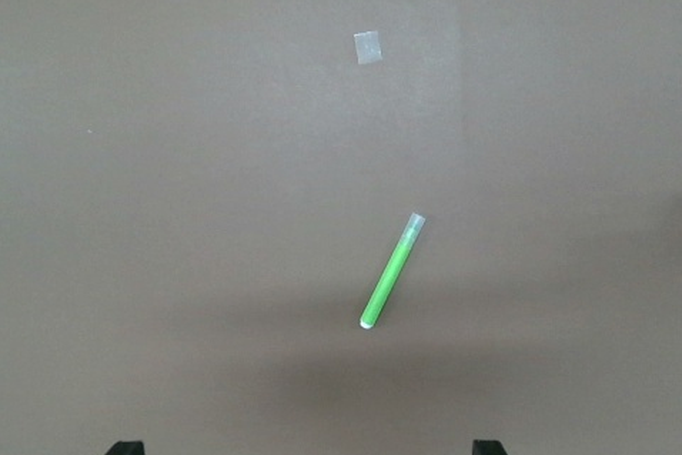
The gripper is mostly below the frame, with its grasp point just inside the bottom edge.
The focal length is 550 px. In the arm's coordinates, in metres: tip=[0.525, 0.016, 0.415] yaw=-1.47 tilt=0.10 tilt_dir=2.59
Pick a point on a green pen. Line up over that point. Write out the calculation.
Green pen: at (400, 257)
Spot straight below the gripper: (359, 237)
Error right in the picture ~ 0.042 m
Error up in the picture ~ -0.019 m
Picture right, in the arm's axes = (cos(yaw), sin(yaw)) = (cos(-1.47), sin(-1.47)) = (0.101, -0.995)
Picture up, in the arm's axes = (-sin(yaw), cos(yaw)) = (0.995, 0.101)
Move = error right * picture right + error up * picture up = 0.042 * (0.101, -0.995) + (-0.019) * (0.995, 0.101) = (-0.015, -0.044) m
Goal = tip + move = (0.525, 0.016) + (-0.015, -0.044) = (0.510, -0.028) m
Distance to move = sqrt((-0.015)**2 + (-0.044)**2) = 0.046 m
Lined up to begin with (within 0.02 m)? 0.046 >= 0.02, so no
